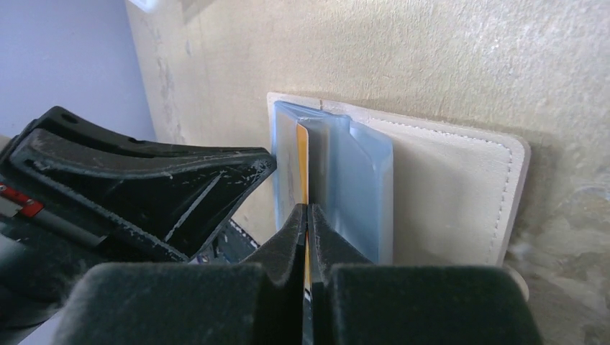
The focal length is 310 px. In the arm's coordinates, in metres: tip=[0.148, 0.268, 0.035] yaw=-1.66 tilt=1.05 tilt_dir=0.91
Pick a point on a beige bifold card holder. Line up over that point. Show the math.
Beige bifold card holder: at (441, 198)
Going straight down, the gripper lands at: (339, 198)
Gap right in the image ~ 0.050 m
Gap up in the image ~ 0.018 m
Image right, in the arm's axes = (cos(yaw), sin(yaw)) = (cos(-1.66), sin(-1.66)) = (-0.089, -0.996)
Image up, in the arm's axes = (-sin(yaw), cos(yaw)) = (0.996, -0.089)
Move = gap right * image right + gap up * image up = 0.050 * (-0.089, -0.996) + 0.018 * (0.996, -0.089) = (0.013, -0.051) m
Target = tip + move = (0.148, 0.268) + (0.013, -0.051) = (0.161, 0.217) m
Distance to move = sqrt(0.013**2 + (-0.051)**2) = 0.053 m
Lined up to begin with (within 0.02 m)? 0.053 >= 0.02, so no
